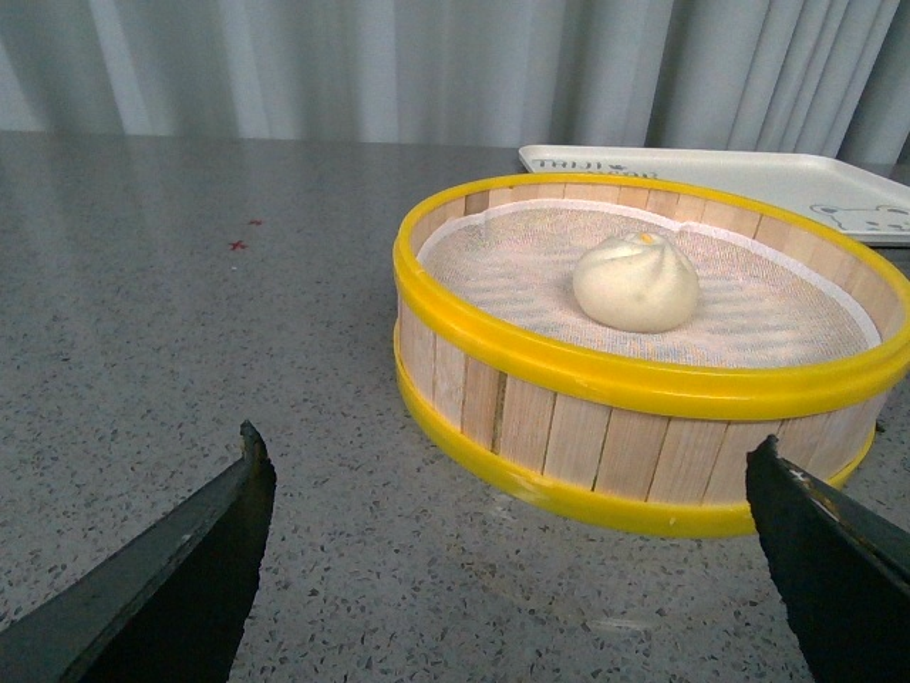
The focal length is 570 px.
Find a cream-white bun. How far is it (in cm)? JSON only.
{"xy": [636, 283], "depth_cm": 25.0}
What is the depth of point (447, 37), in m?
0.658
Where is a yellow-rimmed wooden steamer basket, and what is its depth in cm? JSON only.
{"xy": [626, 434], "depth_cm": 17.8}
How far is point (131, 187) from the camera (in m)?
0.510
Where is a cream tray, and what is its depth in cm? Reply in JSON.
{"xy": [796, 178], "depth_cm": 63.1}
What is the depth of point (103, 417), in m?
0.237
